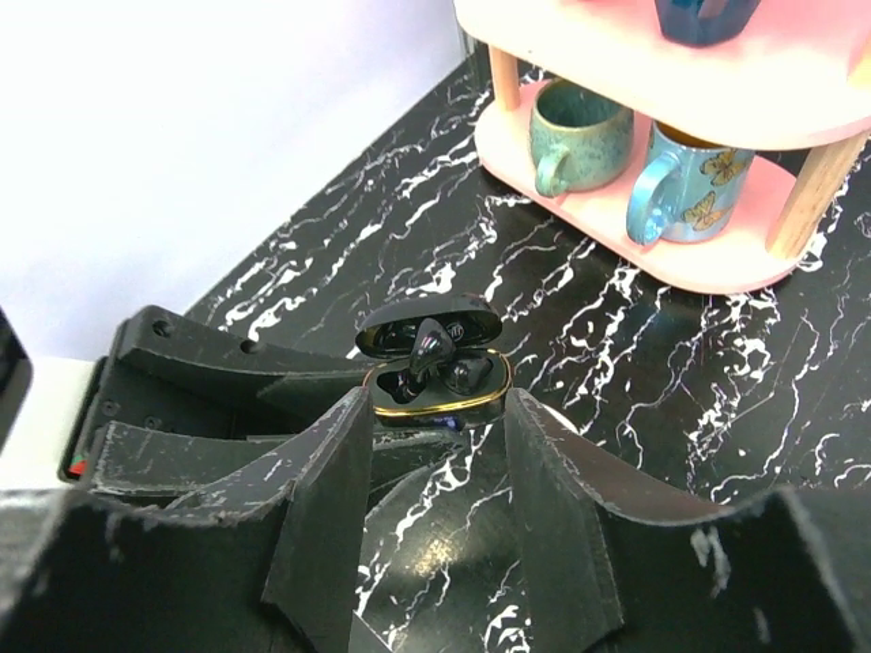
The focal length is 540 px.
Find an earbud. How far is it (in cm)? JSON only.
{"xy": [464, 374], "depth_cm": 18.6}
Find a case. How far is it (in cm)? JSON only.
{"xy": [388, 332], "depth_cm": 19.0}
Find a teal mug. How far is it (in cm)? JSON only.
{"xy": [596, 129], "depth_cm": 49.0}
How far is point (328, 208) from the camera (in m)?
0.673
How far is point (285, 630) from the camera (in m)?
0.072
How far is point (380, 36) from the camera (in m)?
0.703
